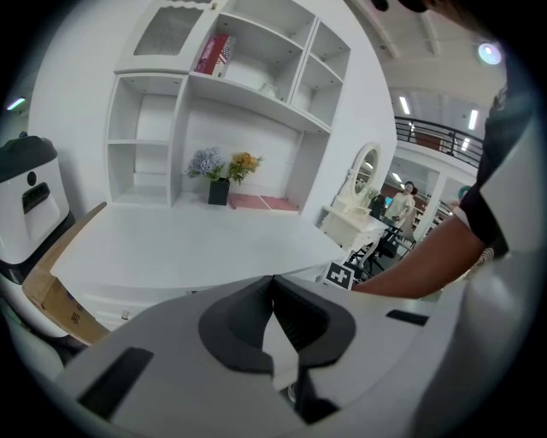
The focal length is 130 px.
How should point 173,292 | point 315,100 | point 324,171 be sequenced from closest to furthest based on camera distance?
point 173,292, point 315,100, point 324,171

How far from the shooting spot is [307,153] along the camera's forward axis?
75.1 cm

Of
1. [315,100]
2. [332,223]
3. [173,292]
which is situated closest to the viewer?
[173,292]

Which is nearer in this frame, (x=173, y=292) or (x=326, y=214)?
(x=173, y=292)

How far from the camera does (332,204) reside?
1.280 meters

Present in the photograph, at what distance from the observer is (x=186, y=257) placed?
0.935 feet

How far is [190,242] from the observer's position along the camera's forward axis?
0.334 metres

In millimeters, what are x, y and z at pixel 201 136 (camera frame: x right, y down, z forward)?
(-364, -411, 558)

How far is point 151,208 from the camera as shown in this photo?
15.83 inches

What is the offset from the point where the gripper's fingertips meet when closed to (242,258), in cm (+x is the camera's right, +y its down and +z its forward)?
(-9.0, 6.9, 23.8)

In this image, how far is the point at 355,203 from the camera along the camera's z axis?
4.570 feet

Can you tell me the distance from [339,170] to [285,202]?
68.0 cm

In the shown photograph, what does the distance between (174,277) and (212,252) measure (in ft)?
0.393

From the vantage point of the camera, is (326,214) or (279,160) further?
(326,214)

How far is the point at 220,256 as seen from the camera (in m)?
0.330

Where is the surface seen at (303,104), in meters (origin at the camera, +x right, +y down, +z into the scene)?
(0.210, -0.719, 0.668)

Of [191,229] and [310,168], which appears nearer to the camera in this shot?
[191,229]

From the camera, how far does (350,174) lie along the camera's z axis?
1.161 meters

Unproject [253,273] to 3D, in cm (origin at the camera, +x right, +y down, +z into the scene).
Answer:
(-4.6, 14.9, 31.4)

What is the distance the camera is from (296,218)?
0.730m

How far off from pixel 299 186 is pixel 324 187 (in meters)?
0.433

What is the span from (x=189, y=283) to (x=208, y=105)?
0.765 metres

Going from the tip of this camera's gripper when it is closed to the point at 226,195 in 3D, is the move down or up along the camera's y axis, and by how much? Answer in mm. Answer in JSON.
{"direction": "up", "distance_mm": 150}

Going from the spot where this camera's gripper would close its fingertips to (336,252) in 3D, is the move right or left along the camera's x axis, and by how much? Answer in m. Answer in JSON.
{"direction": "right", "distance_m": 0.274}

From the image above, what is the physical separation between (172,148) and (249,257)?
463mm

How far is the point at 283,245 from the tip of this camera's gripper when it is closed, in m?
0.357

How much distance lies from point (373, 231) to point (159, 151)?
5.785 ft
